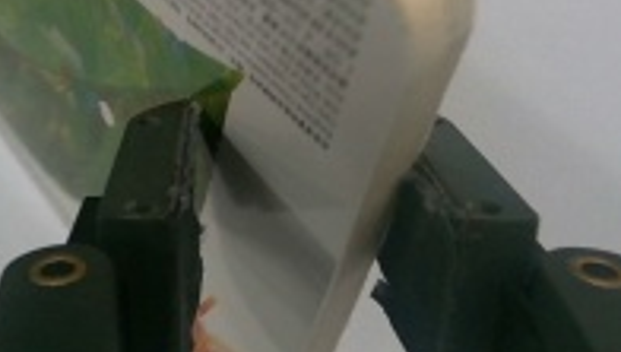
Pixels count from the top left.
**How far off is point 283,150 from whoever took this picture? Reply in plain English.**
Point 283,150 appears at a camera distance of 8.8 cm.

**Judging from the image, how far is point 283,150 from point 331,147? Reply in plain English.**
In the real scene, point 283,150 and point 331,147 are separated by 0.9 cm, point to point.

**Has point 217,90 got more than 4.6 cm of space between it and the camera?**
Yes.

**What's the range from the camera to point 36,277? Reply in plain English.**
Looking through the camera, point 36,277 is about 6.7 cm away.

